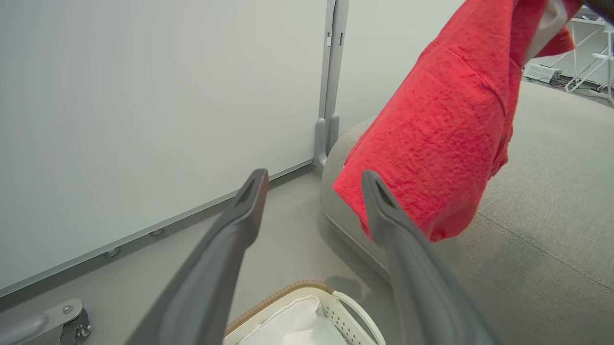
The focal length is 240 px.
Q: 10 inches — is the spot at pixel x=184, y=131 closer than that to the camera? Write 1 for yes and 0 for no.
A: 0
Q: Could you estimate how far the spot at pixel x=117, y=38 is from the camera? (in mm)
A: 380 millimetres or so.
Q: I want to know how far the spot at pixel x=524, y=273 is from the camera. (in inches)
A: I'd estimate 11.8 inches.
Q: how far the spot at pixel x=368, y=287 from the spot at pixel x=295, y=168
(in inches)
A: 17.5 inches or so.
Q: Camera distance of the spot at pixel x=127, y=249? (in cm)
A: The spot at pixel x=127, y=249 sits about 60.5 centimetres away.
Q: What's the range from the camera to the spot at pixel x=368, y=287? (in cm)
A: Approximately 56.6 centimetres.
